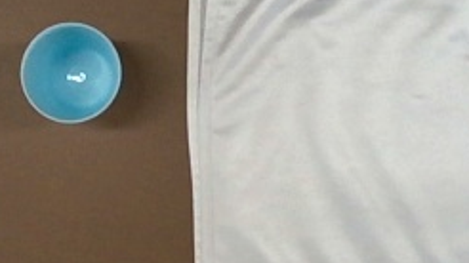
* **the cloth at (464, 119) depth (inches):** 24.9
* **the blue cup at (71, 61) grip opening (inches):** 3.1
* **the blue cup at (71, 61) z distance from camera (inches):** 23.9
